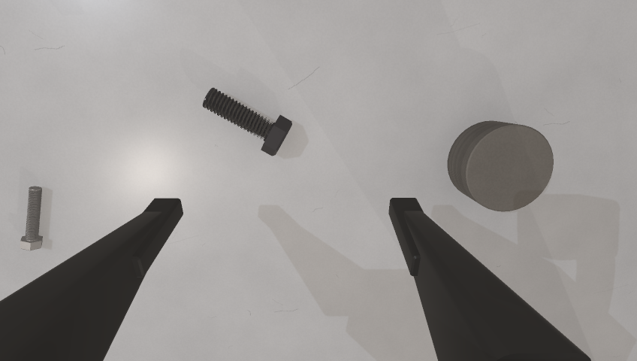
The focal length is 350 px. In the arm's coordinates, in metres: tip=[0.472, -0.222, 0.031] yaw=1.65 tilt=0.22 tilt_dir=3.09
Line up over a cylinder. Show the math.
Cylinder: at (500, 165)
Where the gripper would land: (291, 174)
Gap right in the picture: about 0.091 m
Gap up in the picture: about 0.008 m
Picture right, in the arm's axes = (cos(yaw), sin(yaw)) = (cos(1.65), sin(1.65)) = (-0.079, 0.997)
Picture up, in the arm's axes = (-sin(yaw), cos(yaw)) = (-0.997, -0.079)
Move = gap right * picture right + gap up * picture up = 0.091 * (-0.079, 0.997) + 0.008 * (-0.997, -0.079) = (-0.015, 0.090) m
Goal = tip + move = (0.472, -0.222) + (-0.015, 0.090) = (0.457, -0.132) m
Distance to move = sqrt((-0.015)^2 + 0.090^2) = 0.091 m
Lined up before the move (within 0.02 m)? 0.091 >= 0.02, so no
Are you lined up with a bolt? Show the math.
Bolt: at (249, 120)
Where the gripper would land: (291, 174)
Gap right in the picture: about -0.017 m
Gap up in the picture: about 0.026 m
Picture right, in the arm's axes = (cos(yaw), sin(yaw)) = (cos(1.65), sin(1.65)) = (-0.079, 0.997)
Picture up, in the arm's axes = (-sin(yaw), cos(yaw)) = (-0.997, -0.079)
Move = gap right * picture right + gap up * picture up = -0.017 * (-0.079, 0.997) + 0.026 * (-0.997, -0.079) = (-0.025, -0.019) m
Goal = tip + move = (0.472, -0.222) + (-0.025, -0.019) = (0.447, -0.241) m
Distance to move = sqrt((-0.025)^2 + (-0.019)^2) = 0.031 m
Lined up (within 0.02 m)? 0.031 >= 0.02, so no
